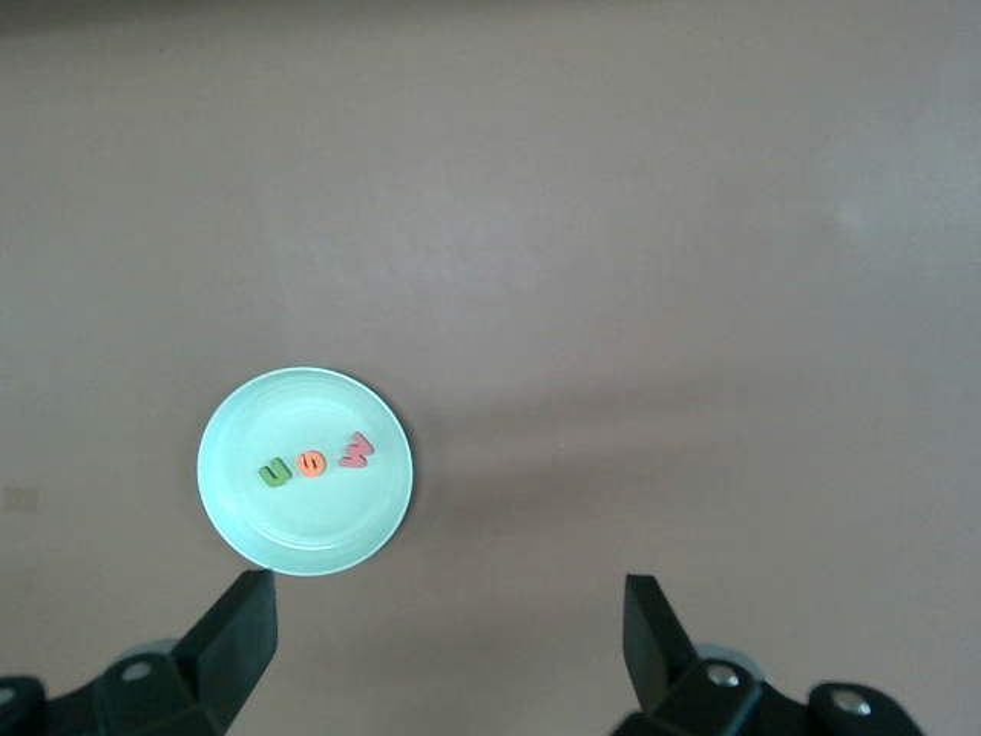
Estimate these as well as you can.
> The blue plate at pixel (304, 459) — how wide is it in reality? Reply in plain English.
The blue plate at pixel (304, 459) has a width of 196mm.
